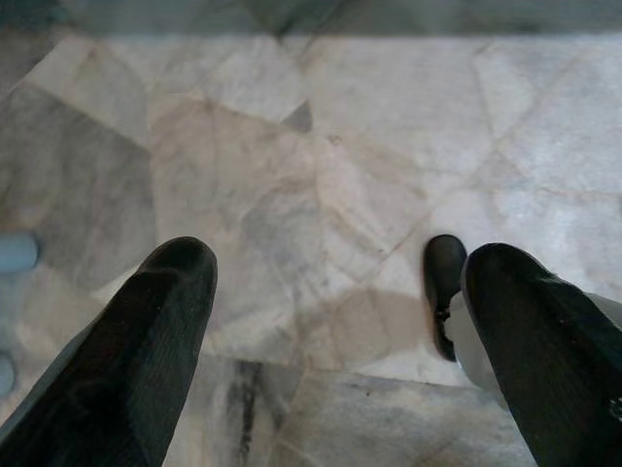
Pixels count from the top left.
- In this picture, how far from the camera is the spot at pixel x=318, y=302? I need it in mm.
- 676 mm
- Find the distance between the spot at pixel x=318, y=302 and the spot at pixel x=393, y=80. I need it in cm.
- 39.1 cm
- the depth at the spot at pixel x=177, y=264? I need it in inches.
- 3.3 in
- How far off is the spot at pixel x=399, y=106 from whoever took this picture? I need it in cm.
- 64.4 cm
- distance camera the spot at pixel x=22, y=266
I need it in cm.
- 85.7 cm
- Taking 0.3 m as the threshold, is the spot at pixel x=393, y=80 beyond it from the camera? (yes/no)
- yes
